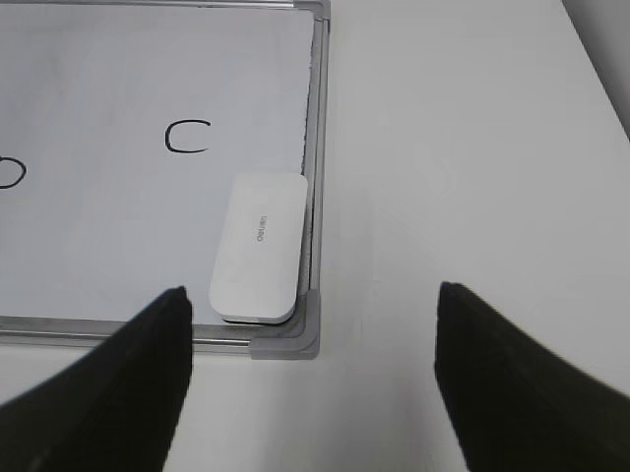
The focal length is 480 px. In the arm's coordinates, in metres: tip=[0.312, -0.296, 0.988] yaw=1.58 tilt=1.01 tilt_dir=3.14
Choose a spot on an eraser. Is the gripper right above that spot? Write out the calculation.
Eraser: pixel (260, 246)
Spot straight below the gripper: (299, 450)
Offset right in the picture ≈ -0.029 m
Offset up in the picture ≈ 0.132 m
Picture right, in the arm's axes = (cos(yaw), sin(yaw)) = (cos(1.58), sin(1.58)) = (-0.009, 1.000)
Picture up, in the arm's axes = (-sin(yaw), cos(yaw)) = (-1.000, -0.009)
Move = offset right * picture right + offset up * picture up = -0.029 * (-0.009, 1.000) + 0.132 * (-1.000, -0.009) = (-0.132, -0.030) m
Target = tip + move = (0.312, -0.296) + (-0.132, -0.030) = (0.180, -0.326) m
Length of the move = sqrt((-0.132)^2 + (-0.030)^2) = 0.135 m
Lined up (within 0.02 m)? 0.135 >= 0.02, so no
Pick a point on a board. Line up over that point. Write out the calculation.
Board: pixel (98, 215)
Spot straight below the gripper: (299, 450)
Offset right in the picture ≈ -0.166 m
Offset up in the picture ≈ 0.182 m
Picture right, in the arm's axes = (cos(yaw), sin(yaw)) = (cos(1.58), sin(1.58)) = (-0.009, 1.000)
Picture up, in the arm's axes = (-sin(yaw), cos(yaw)) = (-1.000, -0.009)
Move = offset right * picture right + offset up * picture up = -0.166 * (-0.009, 1.000) + 0.182 * (-1.000, -0.009) = (-0.181, -0.168) m
Target = tip + move = (0.312, -0.296) + (-0.181, -0.168) = (0.131, -0.464) m
Length of the move = sqrt((-0.181)^2 + (-0.168)^2) = 0.247 m
Lined up already (within 0.02 m)? 0.247 >= 0.02, so no
